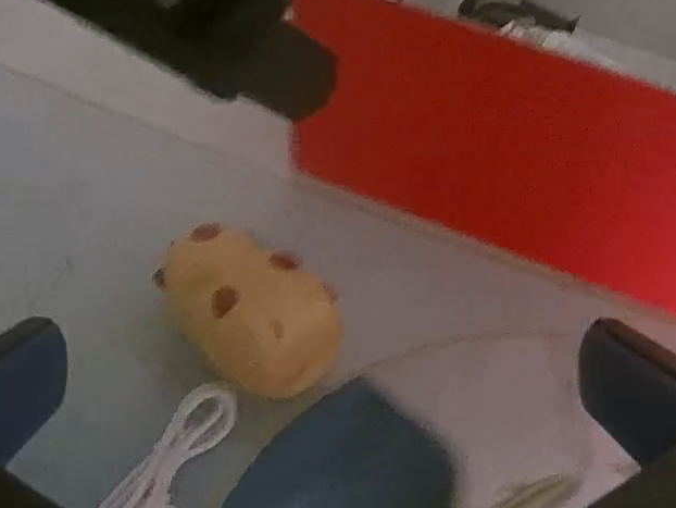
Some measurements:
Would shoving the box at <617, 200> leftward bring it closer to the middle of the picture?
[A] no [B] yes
B
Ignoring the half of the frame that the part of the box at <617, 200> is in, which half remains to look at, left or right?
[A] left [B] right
A
